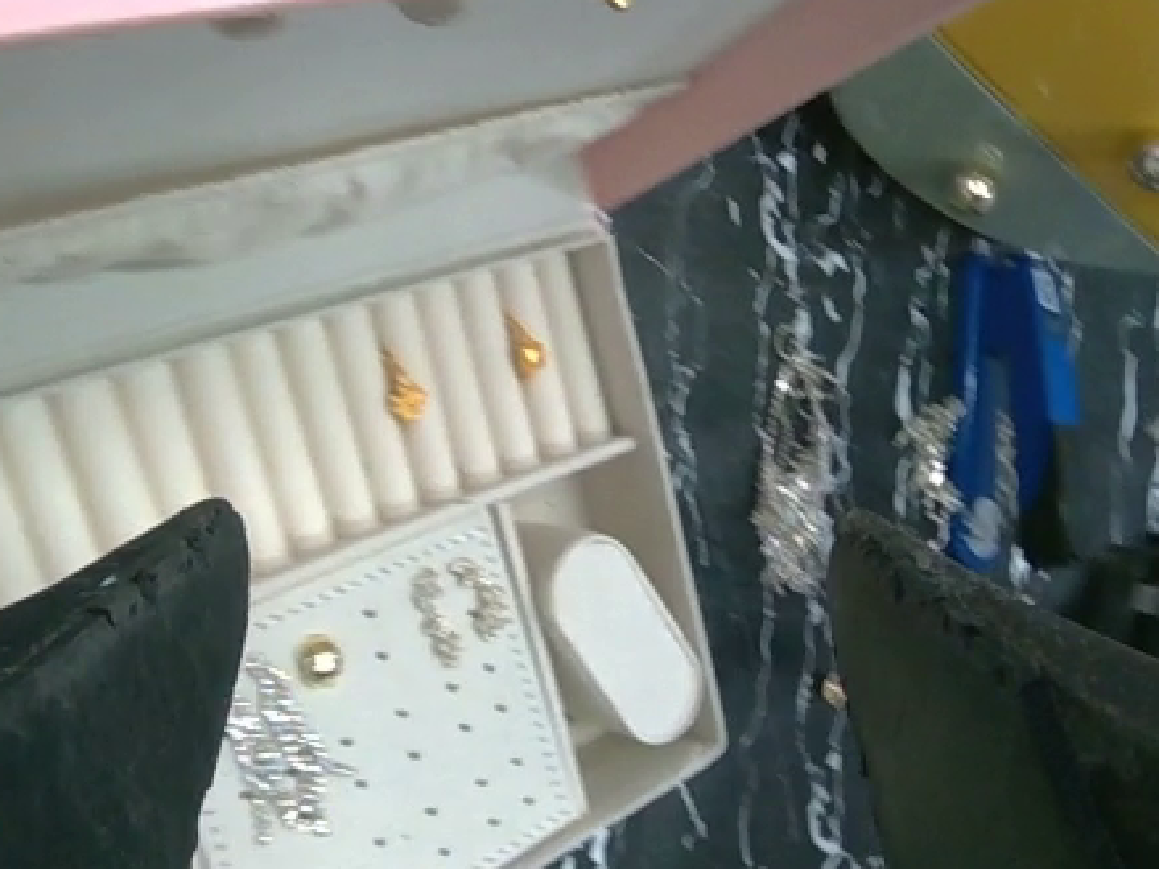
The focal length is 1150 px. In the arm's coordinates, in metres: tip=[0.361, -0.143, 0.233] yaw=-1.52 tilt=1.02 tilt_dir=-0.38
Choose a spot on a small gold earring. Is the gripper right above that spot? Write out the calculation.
Small gold earring: pixel (405, 397)
Spot straight below the gripper: (181, 470)
Error right in the image ≈ 0.059 m
Error up in the image ≈ 0.018 m
Image right, in the arm's axes = (cos(yaw), sin(yaw)) = (cos(-1.52), sin(-1.52)) = (0.051, -0.999)
Image up, in the arm's axes = (-sin(yaw), cos(yaw)) = (0.999, 0.051)
Move = error right × image right + error up × image up = 0.059 × (0.051, -0.999) + 0.018 × (0.999, 0.051) = (0.021, -0.058) m
New position = tip + move = (0.361, -0.143) + (0.021, -0.058) = (0.382, -0.201) m
Distance to move = √(0.021² + (-0.058)²) = 0.062 m
Lined up (within 0.02 m)? 0.062 ≥ 0.02, so no
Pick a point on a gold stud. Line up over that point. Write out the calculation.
Gold stud: pixel (320, 653)
Spot straight below the gripper: (181, 470)
Error right in the image ≈ 0.034 m
Error up in the image ≈ -0.047 m
Image right, in the arm's axes = (cos(yaw), sin(yaw)) = (cos(-1.52), sin(-1.52)) = (0.051, -0.999)
Image up, in the arm's axes = (-sin(yaw), cos(yaw)) = (0.999, 0.051)
Move = error right × image right + error up × image up = 0.034 × (0.051, -0.999) + (-0.047) × (0.999, 0.051) = (-0.045, -0.036) m
New position = tip + move = (0.361, -0.143) + (-0.045, -0.036) = (0.316, -0.179) m
Distance to move = √((-0.045)² + (-0.036)²) = 0.058 m
Already lined up (within 0.02 m)? 0.058 ≥ 0.02, so no
